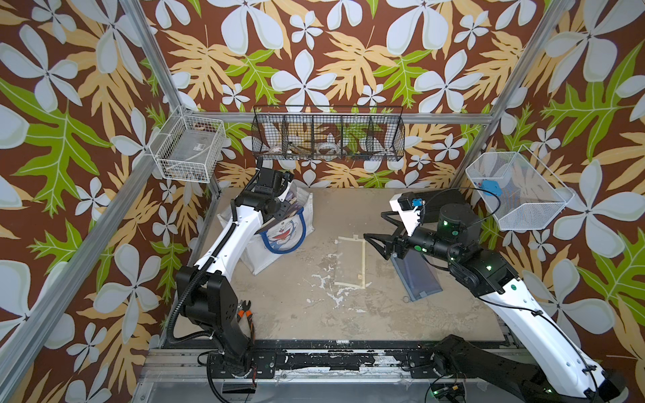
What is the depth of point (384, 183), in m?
1.25
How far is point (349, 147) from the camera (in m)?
1.13
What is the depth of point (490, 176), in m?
1.00
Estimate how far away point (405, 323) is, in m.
0.84
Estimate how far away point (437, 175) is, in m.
1.19
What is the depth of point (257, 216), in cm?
56.5
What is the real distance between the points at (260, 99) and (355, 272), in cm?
74.6
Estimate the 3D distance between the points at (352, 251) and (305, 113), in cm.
58.0
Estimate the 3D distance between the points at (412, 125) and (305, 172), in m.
0.51
